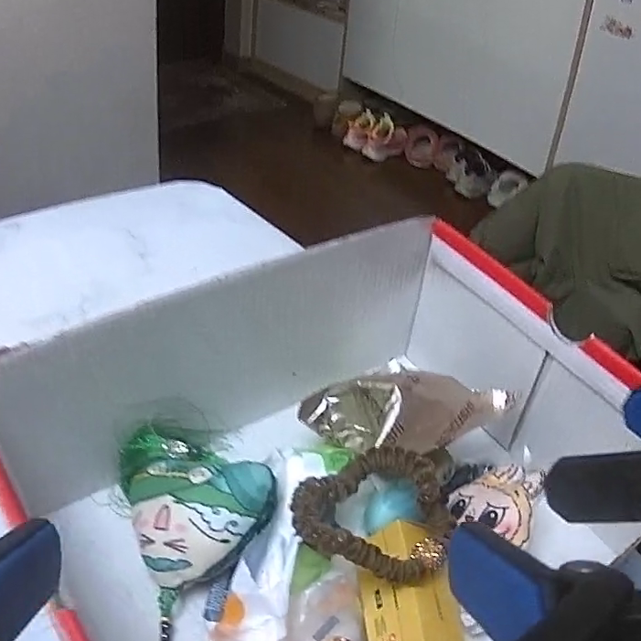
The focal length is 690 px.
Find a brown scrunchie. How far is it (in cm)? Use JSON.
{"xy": [316, 496], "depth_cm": 28.6}
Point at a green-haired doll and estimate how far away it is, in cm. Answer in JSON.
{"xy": [199, 504], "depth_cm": 30.7}
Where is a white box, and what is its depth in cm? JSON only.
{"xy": [240, 347], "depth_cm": 36.2}
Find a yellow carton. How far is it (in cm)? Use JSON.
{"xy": [412, 624], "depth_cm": 27.4}
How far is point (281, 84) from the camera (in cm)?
283.1
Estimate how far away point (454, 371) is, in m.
0.418
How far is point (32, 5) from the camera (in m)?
1.045
